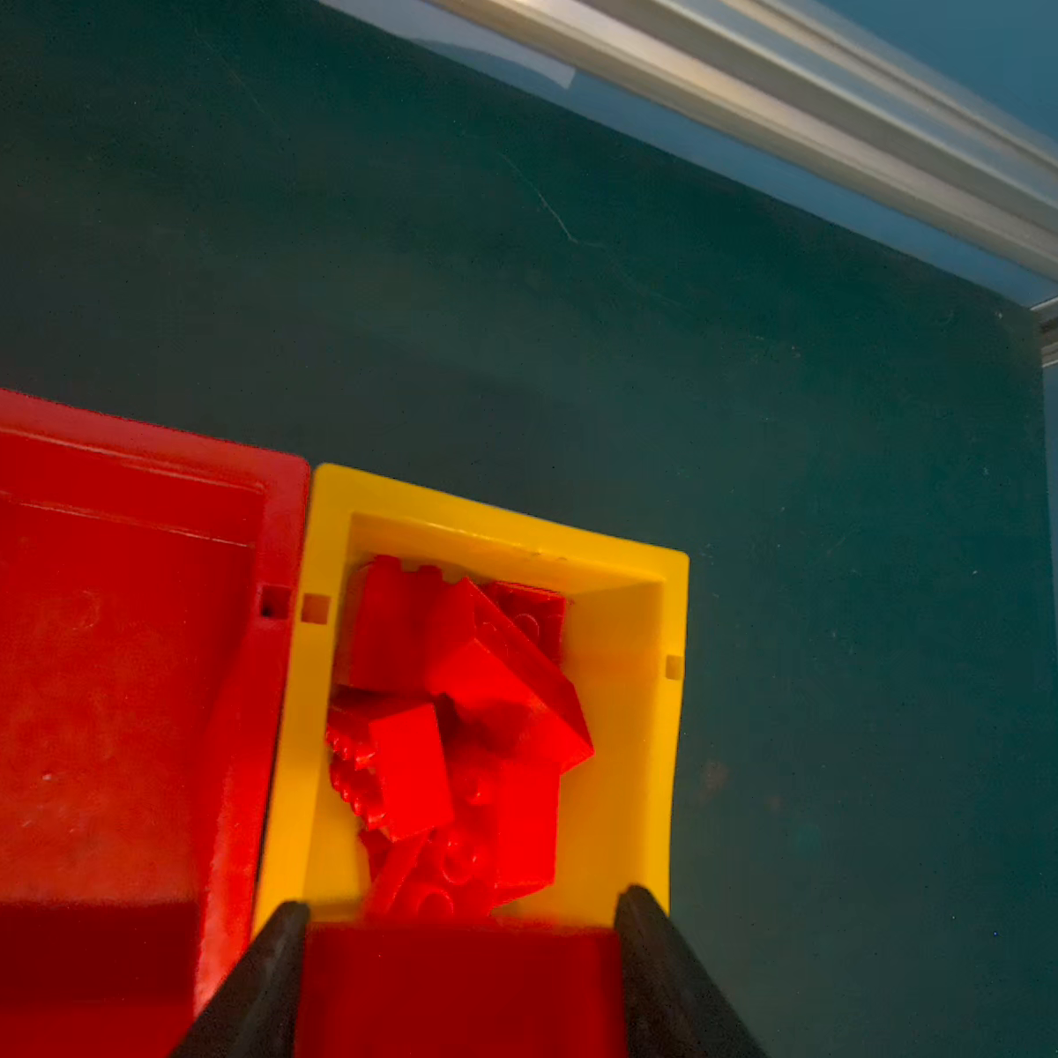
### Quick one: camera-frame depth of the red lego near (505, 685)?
17.7 cm

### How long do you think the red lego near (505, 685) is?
6.4 cm

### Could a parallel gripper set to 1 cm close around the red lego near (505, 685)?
no

